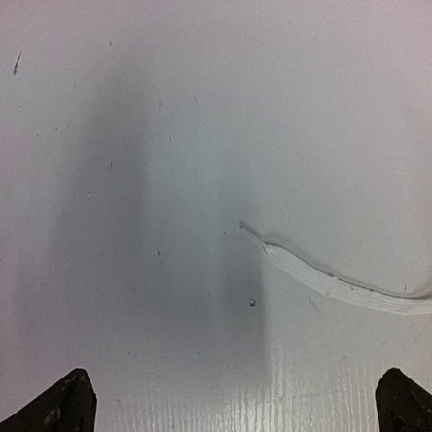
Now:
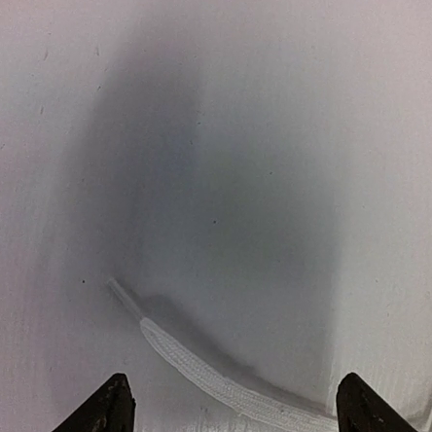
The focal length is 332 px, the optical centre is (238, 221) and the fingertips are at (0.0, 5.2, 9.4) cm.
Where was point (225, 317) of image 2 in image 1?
[309, 239]
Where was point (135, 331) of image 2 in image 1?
[262, 256]
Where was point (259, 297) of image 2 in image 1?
[324, 226]
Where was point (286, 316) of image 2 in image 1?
[341, 235]
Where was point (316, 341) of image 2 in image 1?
[360, 247]
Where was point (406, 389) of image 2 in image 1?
[421, 275]
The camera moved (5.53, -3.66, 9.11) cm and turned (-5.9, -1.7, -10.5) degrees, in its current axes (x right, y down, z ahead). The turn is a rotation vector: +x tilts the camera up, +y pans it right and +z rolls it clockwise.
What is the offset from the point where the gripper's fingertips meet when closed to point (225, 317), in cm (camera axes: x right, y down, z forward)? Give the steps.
Same point in image 1: (309, 239)
Lens distortion: small
With the camera's turn undone = (309, 239) rotated by (5.9, 1.7, 10.5) degrees = (318, 219)
Shift in y = 219 − 317 = -98 px
Pixels from centre = 219 − 221 = -2 px
Depth = (focal length × move down − pixels from centre × move ahead) / shift = (332 × (-3.66) − (-2) × 9.11) / (-98) = (-1215.12 − (-18.22)) / (-98) = -1196.9 / (-98) = 12.2 cm
Right of the camera = (x − centre x) × depth / focal length = (225 − 238) × 12.2 / 332 = -0.5 cm
Down from the camera = (y − centre y) × depth / focal length = (317 − 221) × 12.2 / 332 = 3.5 cm
From the fingertips = (right, down, depth) − fingertips = (-0.5, 3.5, 12.2) − (0.0, 5.2, 9.4) = (-0.5, -1.7, 2.8) cm
If I closed now, would that point be between the fingertips? no
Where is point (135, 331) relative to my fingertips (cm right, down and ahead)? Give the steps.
Same point in image 1: (262, 256)
Lens distortion: significant, but it mostly cancels in the depth
With the camera's turn undone = (262, 256) rotated by (5.9, 1.7, 10.5) degrees = (268, 227)
Shift in x = 268 − 135 = 133 px
Pixels from centre = 268 − 238 = 30 px
Depth = (focal length × move right − pixels from centre × move ahead) / shift = (332 × 5.53 − 30 × 9.11) / 133 = (1835.96 − 273.3) / 133 = 1562.66 / 133 = 11.7 cm
Right of the camera ≈ -3.9 cm
Down from the camera ≈ 4.2 cm
From the fingertips = (right, down, depth) − fingertips = (-3.9, 4.2, 11.7) − (0.0, 5.2, 9.4) = (-3.9, -1.0, 2.3) cm
If I closed now, would that point be between the fingertips? no
